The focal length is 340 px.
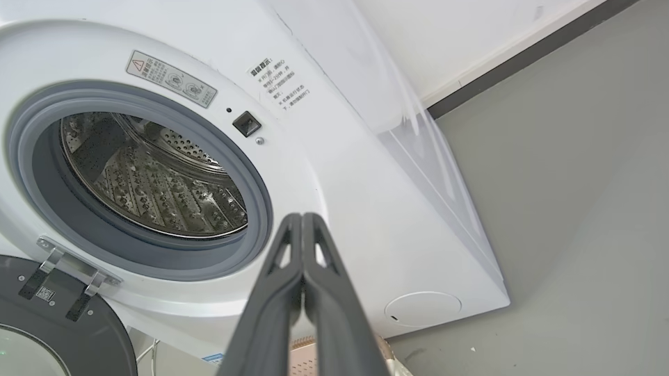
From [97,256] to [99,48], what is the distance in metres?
0.359

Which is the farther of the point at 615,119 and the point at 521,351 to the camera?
the point at 615,119

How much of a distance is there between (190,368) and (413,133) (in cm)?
96.1

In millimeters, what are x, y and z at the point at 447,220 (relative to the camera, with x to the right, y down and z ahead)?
(137, 40, 434)

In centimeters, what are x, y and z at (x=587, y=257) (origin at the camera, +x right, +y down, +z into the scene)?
(38.1, 10.5, 54.2)

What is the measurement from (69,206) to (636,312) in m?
0.807

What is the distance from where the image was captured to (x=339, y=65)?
35.3 cm

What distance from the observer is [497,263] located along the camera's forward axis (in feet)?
2.012

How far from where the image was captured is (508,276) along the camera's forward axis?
597mm

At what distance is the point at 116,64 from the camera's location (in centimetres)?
30.7

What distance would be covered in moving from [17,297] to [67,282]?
6.8 cm

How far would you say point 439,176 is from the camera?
21.49 inches

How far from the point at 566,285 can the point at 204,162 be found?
2.711ft

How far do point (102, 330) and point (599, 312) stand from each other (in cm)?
75.1

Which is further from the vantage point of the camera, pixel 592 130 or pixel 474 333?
pixel 592 130

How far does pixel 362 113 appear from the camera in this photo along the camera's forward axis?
0.338 metres

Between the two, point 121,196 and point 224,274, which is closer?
point 224,274

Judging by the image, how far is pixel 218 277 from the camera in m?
0.537

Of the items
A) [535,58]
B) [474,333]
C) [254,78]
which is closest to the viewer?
[254,78]

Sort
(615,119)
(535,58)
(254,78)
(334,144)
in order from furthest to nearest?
(535,58) → (615,119) → (334,144) → (254,78)

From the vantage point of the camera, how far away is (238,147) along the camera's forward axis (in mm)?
372

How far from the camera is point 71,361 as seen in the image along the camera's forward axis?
1.563 ft

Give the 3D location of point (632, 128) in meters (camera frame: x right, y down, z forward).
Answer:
(0.513, -0.103, 0.630)
